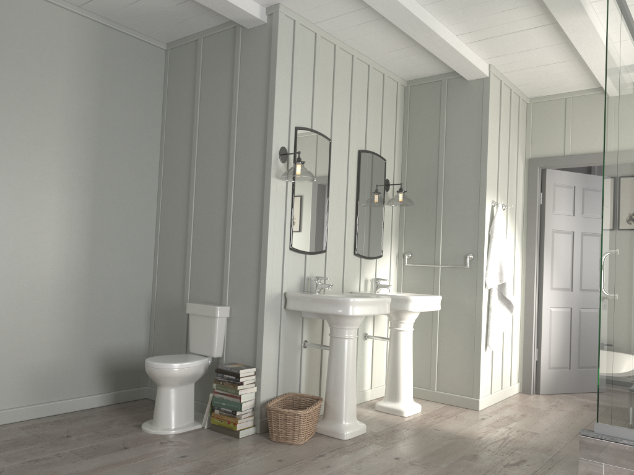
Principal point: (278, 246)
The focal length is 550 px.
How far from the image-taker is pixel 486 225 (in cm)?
440

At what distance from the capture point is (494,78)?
178 inches

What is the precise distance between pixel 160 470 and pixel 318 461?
0.86 meters

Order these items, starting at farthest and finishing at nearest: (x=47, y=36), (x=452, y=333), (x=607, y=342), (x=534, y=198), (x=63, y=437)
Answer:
(x=534, y=198), (x=452, y=333), (x=47, y=36), (x=63, y=437), (x=607, y=342)

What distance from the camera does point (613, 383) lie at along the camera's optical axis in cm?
218

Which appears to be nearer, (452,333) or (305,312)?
(305,312)

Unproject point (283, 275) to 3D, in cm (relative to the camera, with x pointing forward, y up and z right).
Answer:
(363, -20, 3)

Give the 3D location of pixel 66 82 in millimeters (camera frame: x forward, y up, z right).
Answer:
(3705, 1108, -1435)

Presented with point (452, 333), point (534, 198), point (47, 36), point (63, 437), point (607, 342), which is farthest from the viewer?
point (534, 198)

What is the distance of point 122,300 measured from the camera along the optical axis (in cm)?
406

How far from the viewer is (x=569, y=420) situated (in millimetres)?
4161

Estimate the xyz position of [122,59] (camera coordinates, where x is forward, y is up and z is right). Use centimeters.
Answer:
(403, 138, -115)

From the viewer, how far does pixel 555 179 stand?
5.15 meters

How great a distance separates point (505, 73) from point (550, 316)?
2257 millimetres

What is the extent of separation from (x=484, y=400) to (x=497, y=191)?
5.66ft

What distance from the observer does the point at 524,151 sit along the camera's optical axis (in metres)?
5.17

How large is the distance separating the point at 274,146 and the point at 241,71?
65 cm

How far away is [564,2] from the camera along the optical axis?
319 centimetres

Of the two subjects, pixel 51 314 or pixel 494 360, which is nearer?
pixel 51 314

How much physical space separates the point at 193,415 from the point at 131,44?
2.72 metres

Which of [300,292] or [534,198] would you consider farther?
[534,198]

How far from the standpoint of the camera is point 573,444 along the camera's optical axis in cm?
357

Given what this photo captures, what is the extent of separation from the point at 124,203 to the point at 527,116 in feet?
12.5
